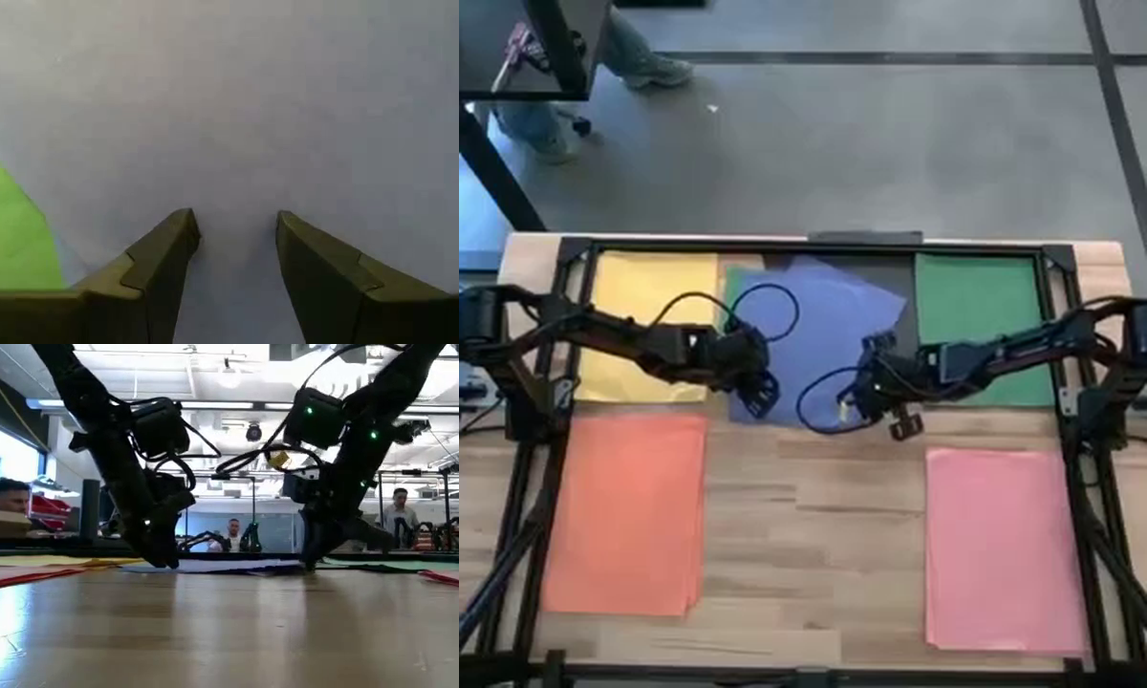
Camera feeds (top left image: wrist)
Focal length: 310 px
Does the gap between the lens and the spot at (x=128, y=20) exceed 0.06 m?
yes

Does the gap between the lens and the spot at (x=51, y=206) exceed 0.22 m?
no

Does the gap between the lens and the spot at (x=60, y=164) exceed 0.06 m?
yes

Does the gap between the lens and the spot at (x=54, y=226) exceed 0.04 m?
yes

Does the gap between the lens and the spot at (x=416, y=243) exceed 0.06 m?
yes

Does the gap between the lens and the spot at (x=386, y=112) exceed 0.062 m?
yes

